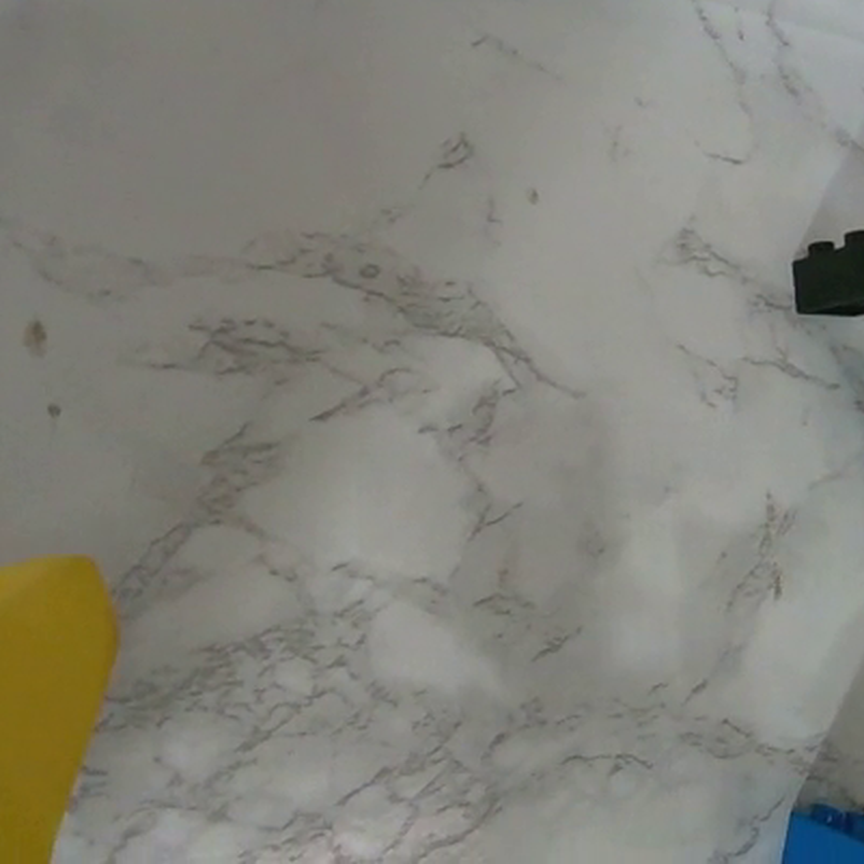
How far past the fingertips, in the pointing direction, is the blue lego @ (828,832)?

8.1 cm.

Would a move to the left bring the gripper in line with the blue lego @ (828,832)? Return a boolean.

False

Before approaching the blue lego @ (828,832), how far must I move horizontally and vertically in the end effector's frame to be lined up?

Right 8.9 cm, down 18.3 cm.

